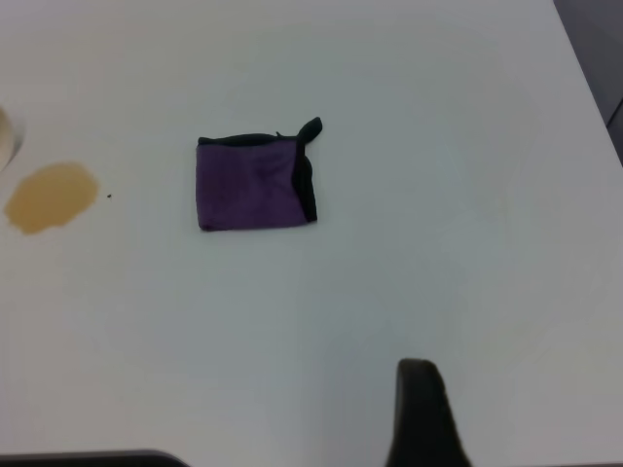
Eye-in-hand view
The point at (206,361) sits 0.487m from the camera.
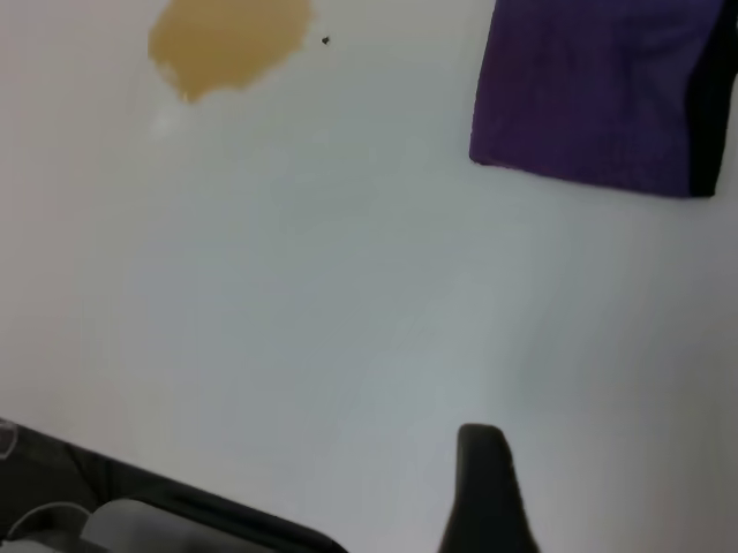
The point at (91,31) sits 0.399m from the camera.
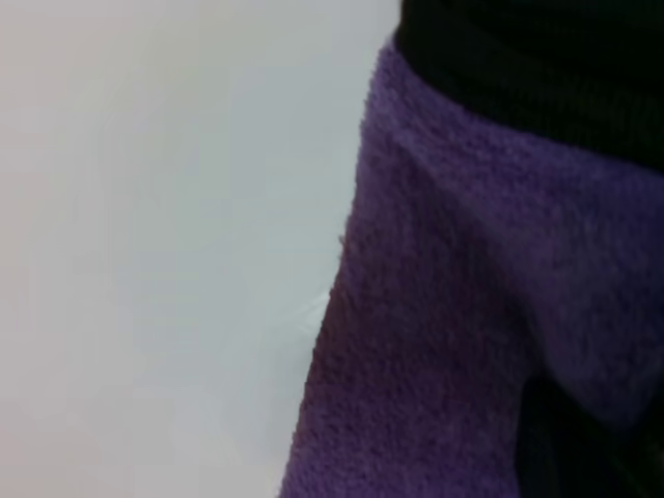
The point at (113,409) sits 0.160m from the camera.
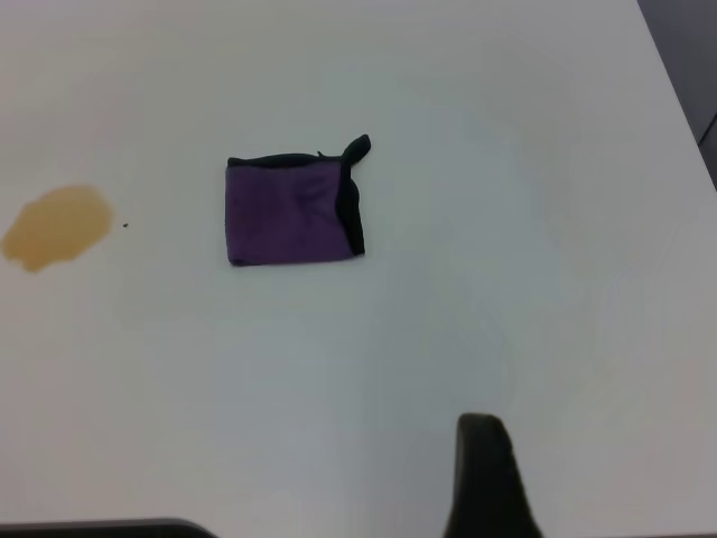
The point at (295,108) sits 0.652m from the camera.
